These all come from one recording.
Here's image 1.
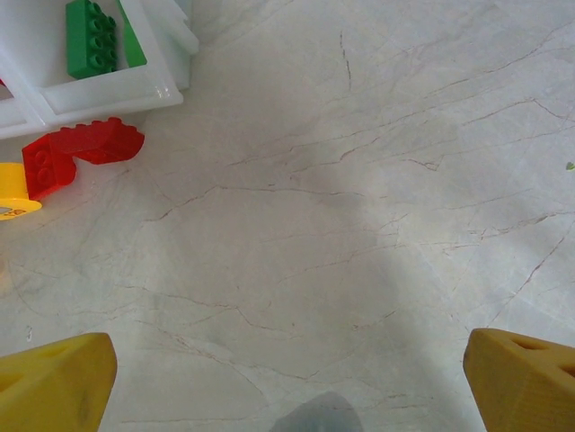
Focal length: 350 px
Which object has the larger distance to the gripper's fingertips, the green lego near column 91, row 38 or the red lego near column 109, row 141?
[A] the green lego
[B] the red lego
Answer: A
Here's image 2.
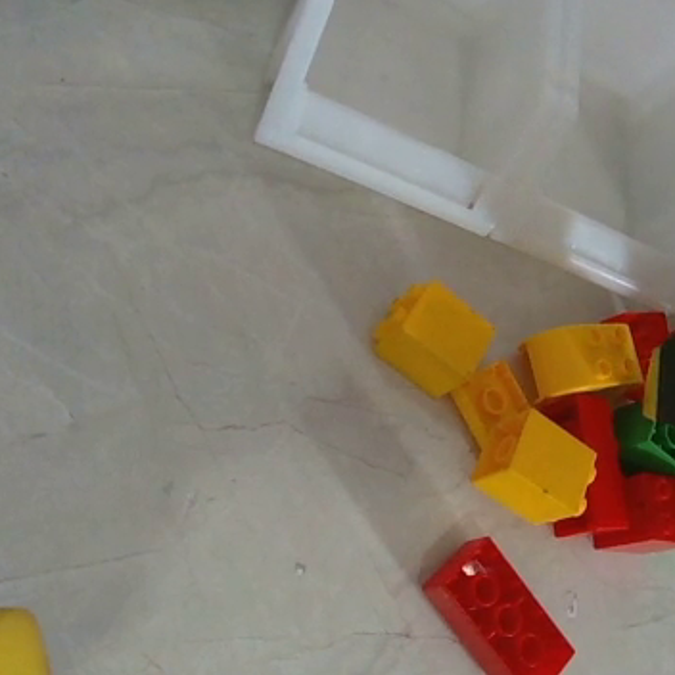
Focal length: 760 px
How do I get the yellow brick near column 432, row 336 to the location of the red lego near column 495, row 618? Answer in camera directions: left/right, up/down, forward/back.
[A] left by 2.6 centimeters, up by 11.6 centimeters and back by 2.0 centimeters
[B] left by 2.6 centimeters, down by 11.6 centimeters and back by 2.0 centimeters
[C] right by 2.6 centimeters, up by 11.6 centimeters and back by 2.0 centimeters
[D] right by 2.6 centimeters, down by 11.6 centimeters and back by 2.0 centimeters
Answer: D
